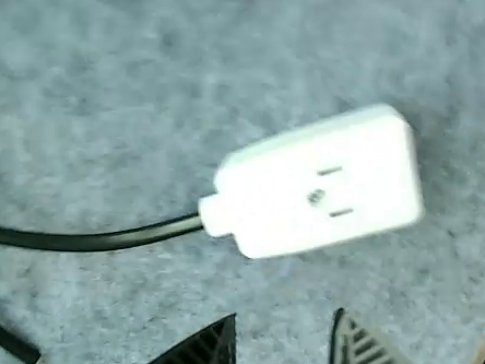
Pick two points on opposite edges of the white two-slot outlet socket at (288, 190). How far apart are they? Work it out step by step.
Actual span ≈ 5.9 cm
Endpoints: (200, 214), (415, 158)
Span in the image = sqrt((415 - 200)^2 + (214 - 158)^2) = 222 px
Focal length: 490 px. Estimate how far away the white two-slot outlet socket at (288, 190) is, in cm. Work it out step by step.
Distance from the camera = focal length * actual span / span in the image = 490 * 5.9 / 222 = 13.0 cm
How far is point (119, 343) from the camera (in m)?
0.17
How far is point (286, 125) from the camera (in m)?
0.13
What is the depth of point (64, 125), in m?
0.13
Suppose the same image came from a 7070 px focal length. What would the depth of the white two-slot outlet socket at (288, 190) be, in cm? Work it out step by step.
Distance from the camera = focal length * actual span / span in the image = 7070 * 5.9 / 222 = 187.9 cm
